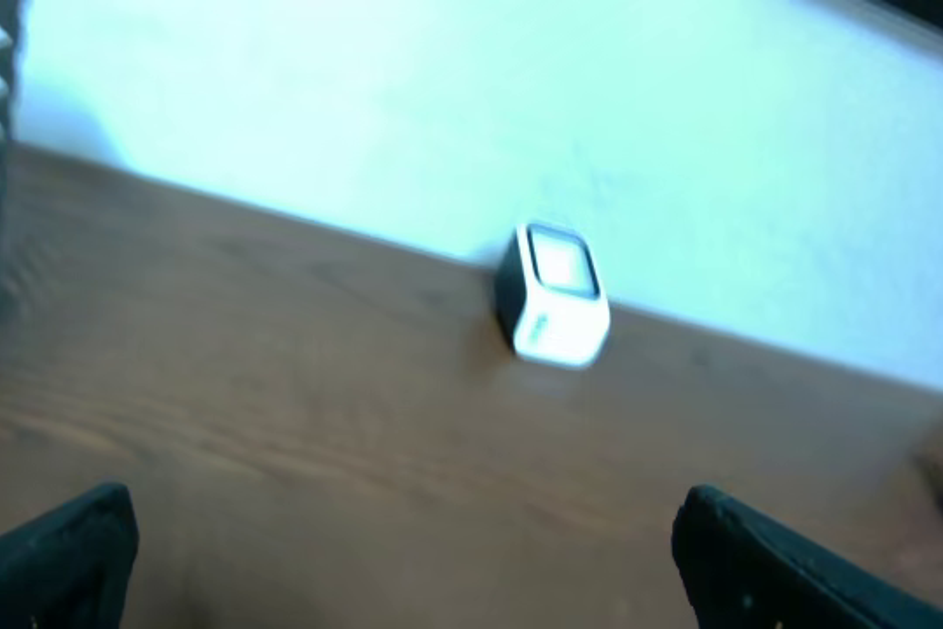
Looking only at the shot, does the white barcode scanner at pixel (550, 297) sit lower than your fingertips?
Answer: No
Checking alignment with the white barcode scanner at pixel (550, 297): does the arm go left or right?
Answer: Right
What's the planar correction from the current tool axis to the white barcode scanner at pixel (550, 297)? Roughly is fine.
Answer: 13 centimetres to the right and 13 centimetres down
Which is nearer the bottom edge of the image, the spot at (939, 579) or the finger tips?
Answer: The spot at (939, 579)
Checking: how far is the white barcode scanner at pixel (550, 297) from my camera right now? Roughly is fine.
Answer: 49 centimetres
